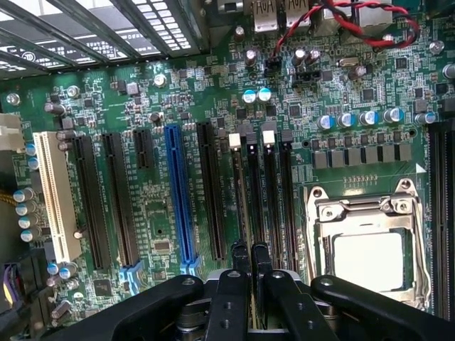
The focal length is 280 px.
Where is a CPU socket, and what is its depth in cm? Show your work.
Pixel: (367, 238)
Opposite edges: (307, 253), (422, 242)
Size in the image = √((422 − 307)² + (253 − 242)²) = 116 px
Physical size ≈ 7.3 cm
Distance = focal length × physical size / size in the image = 280 × 7.3 / 116 = 17.6 cm
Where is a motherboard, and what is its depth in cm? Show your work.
Pixel: (157, 163)
Opposite edges: (14, 169), (443, 158)
Size in the image = √((443 − 14)² + (169 − 158)²) = 429 px
Physical size ≈ 28.1 cm
Distance = focal length × physical size / size in the image = 280 × 28.1 / 429 = 18.3 cm
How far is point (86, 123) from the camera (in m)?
0.18
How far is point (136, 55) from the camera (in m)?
0.17
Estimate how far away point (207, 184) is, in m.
0.18
